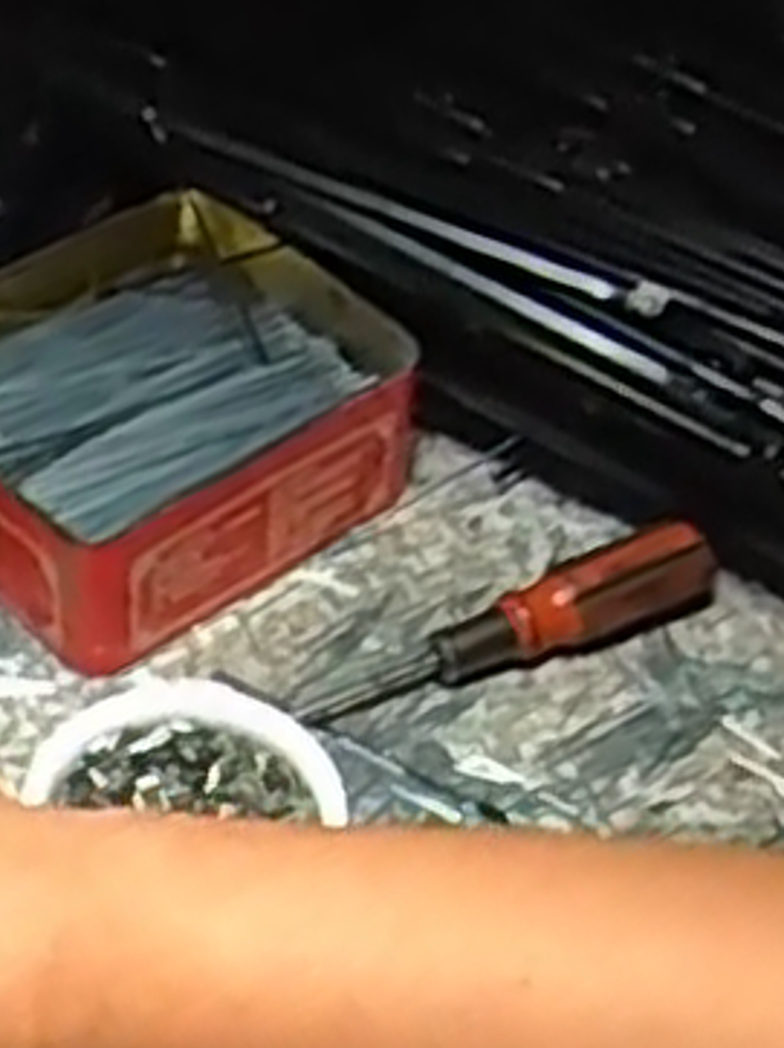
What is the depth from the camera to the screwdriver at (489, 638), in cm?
51.6
